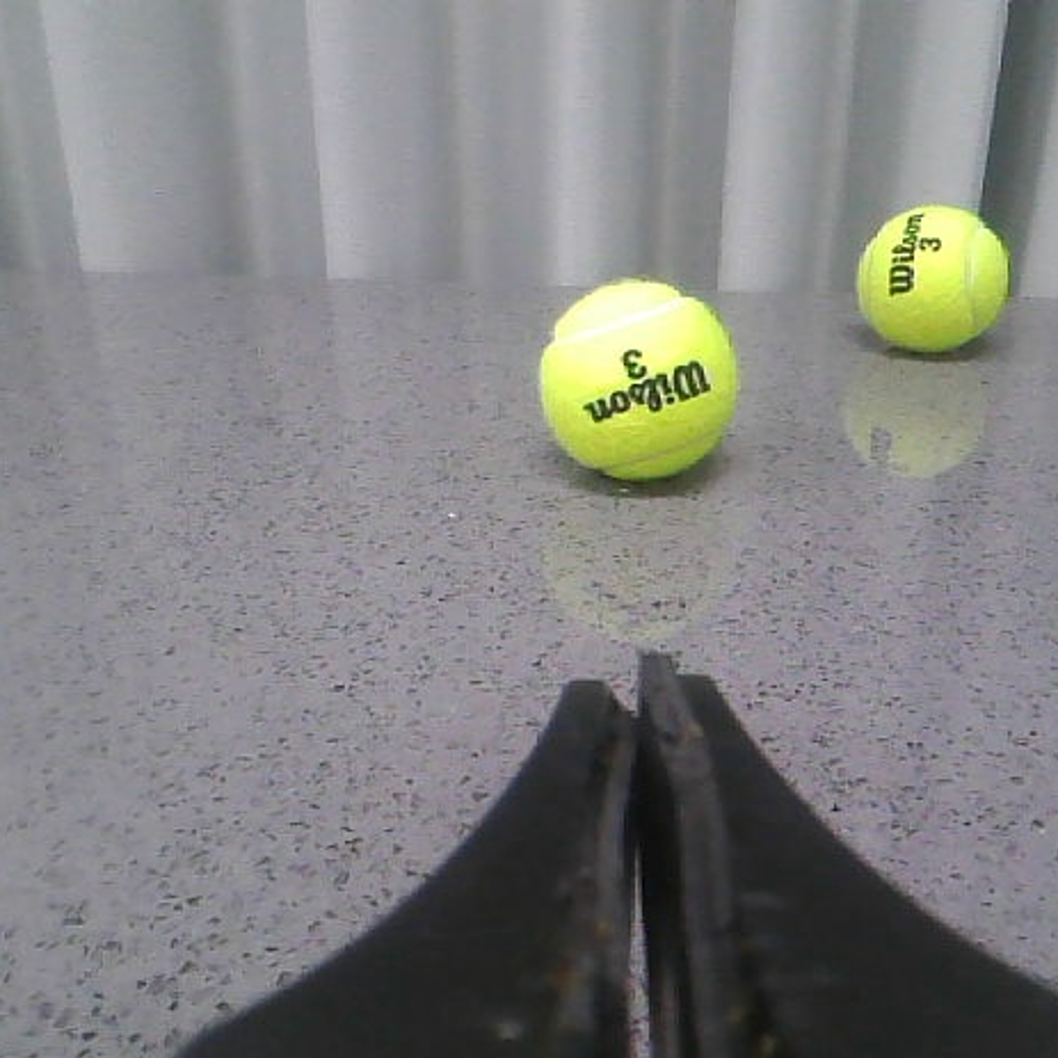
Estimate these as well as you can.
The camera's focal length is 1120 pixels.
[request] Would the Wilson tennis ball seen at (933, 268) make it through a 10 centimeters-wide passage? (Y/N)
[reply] Y.
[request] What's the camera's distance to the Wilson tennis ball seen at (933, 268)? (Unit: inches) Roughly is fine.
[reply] Approximately 20 inches.
